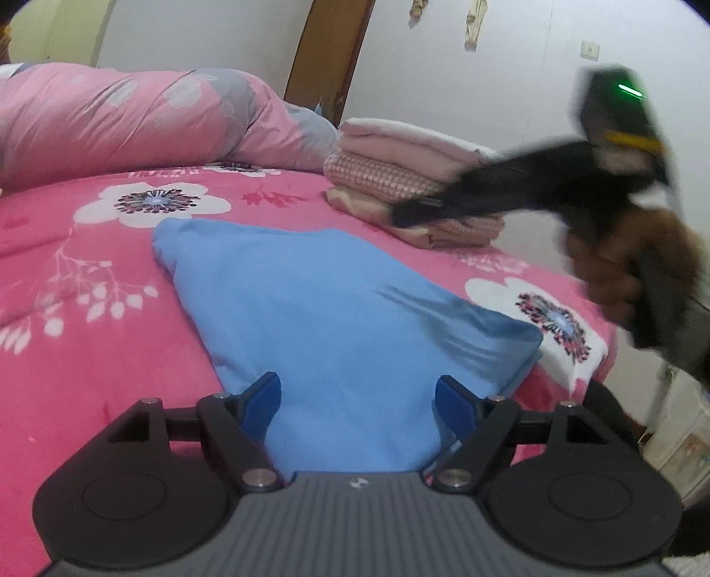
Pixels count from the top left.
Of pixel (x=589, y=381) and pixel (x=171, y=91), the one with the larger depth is pixel (x=171, y=91).
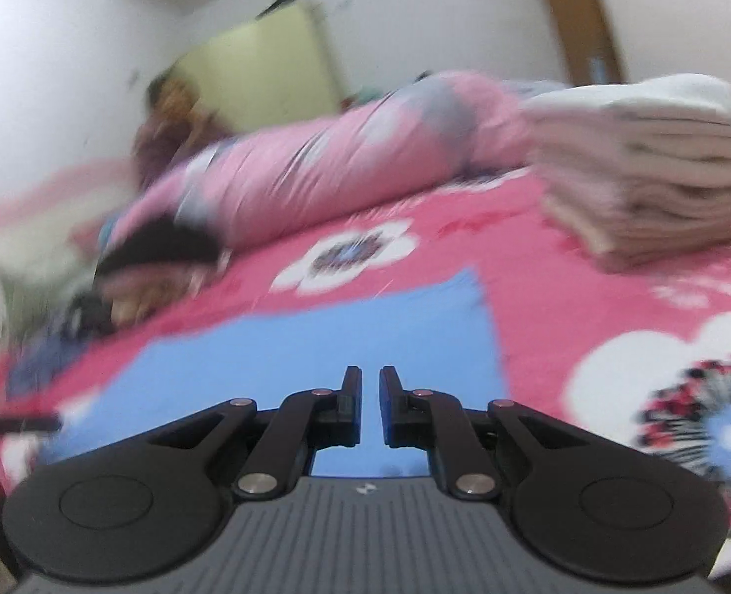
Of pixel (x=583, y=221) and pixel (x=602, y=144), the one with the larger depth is pixel (x=583, y=221).
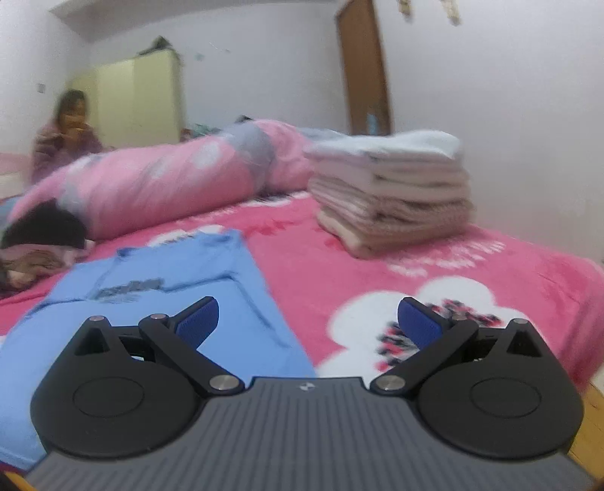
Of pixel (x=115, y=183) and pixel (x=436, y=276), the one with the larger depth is pixel (x=115, y=183).
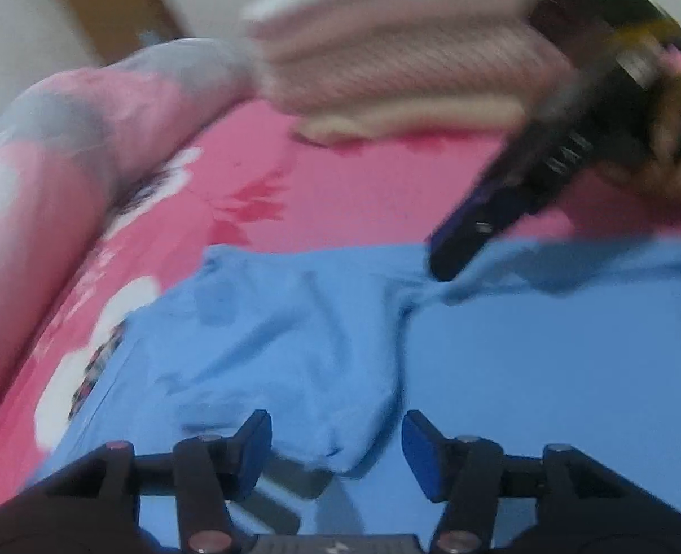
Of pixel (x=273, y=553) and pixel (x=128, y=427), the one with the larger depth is pixel (x=128, y=427).
